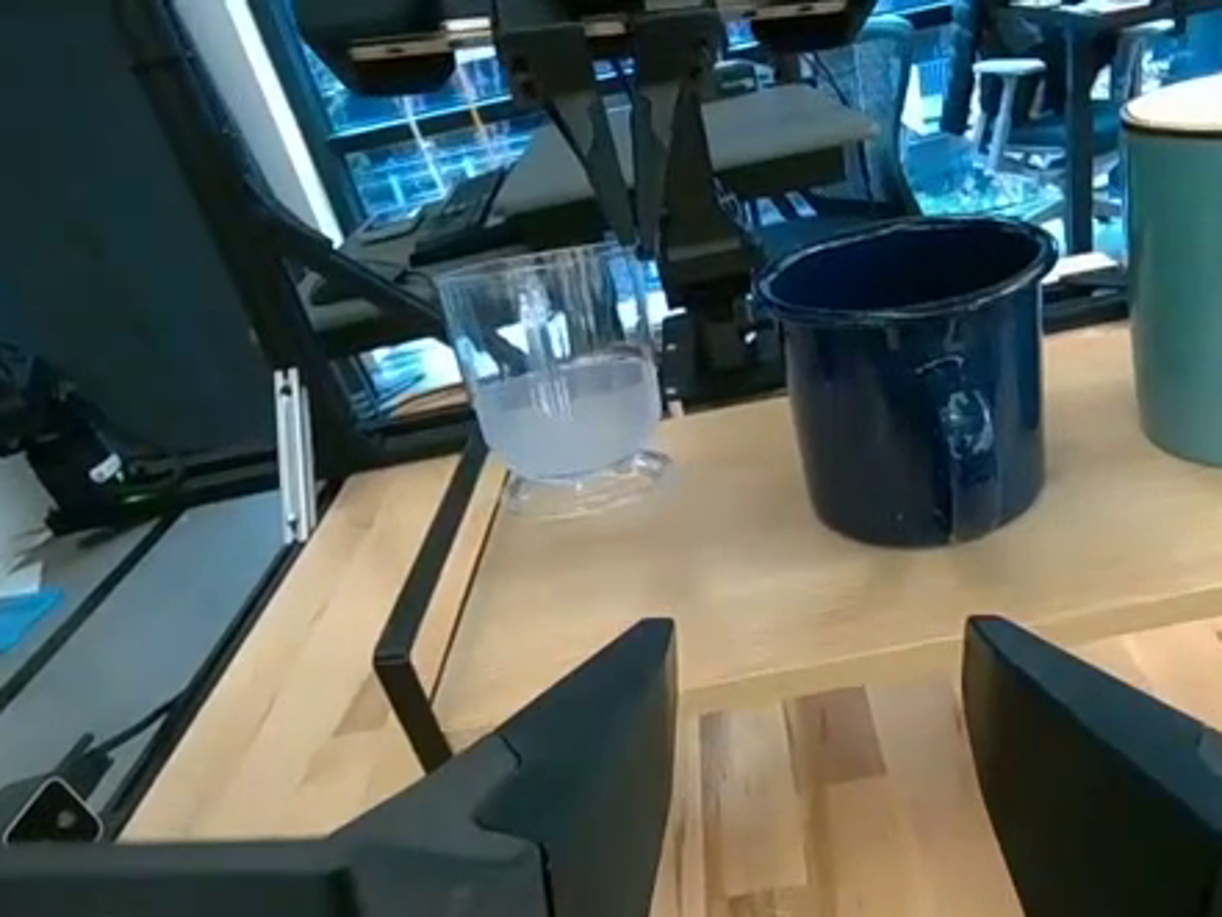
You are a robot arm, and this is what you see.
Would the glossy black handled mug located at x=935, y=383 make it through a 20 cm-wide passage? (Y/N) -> Y
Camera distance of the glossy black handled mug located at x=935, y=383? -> Depth: 0.273 m.
